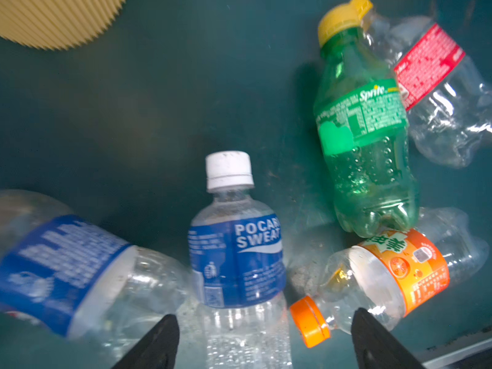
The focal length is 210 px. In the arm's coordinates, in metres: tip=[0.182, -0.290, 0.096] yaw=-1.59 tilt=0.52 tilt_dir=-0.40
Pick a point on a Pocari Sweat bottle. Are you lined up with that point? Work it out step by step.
Pocari Sweat bottle: at (236, 255)
Where the gripper would land: (250, 297)
Offset right in the image: about -0.008 m
Offset up in the image: about 0.023 m
Image right, in the arm's axes = (cos(yaw), sin(yaw)) = (cos(-1.59), sin(-1.59)) = (-0.019, -1.000)
Image up, in the arm's axes = (-sin(yaw), cos(yaw)) = (1.000, -0.019)
Move = offset right * image right + offset up * image up = -0.008 * (-0.019, -1.000) + 0.023 * (1.000, -0.019) = (0.023, 0.008) m
New position = tip + move = (0.182, -0.290) + (0.023, 0.008) = (0.205, -0.282) m
Distance to move = sqrt(0.023^2 + 0.008^2) = 0.024 m
Lined up (within 0.02 m)? 0.024 >= 0.02, so no
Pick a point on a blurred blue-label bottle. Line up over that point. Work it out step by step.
Blurred blue-label bottle: at (60, 271)
Where the gripper would land: (250, 297)
Offset right in the image: about -0.097 m
Offset up in the image: about 0.018 m
Image right, in the arm's axes = (cos(yaw), sin(yaw)) = (cos(-1.59), sin(-1.59)) = (-0.019, -1.000)
Image up, in the arm's axes = (-sin(yaw), cos(yaw)) = (1.000, -0.019)
Move = offset right * image right + offset up * image up = -0.097 * (-0.019, -1.000) + 0.018 * (1.000, -0.019) = (0.020, 0.097) m
New position = tip + move = (0.182, -0.290) + (0.020, 0.097) = (0.202, -0.193) m
Distance to move = sqrt(0.020^2 + 0.097^2) = 0.099 m
Lined up already (within 0.02 m)? 0.099 >= 0.02, so no
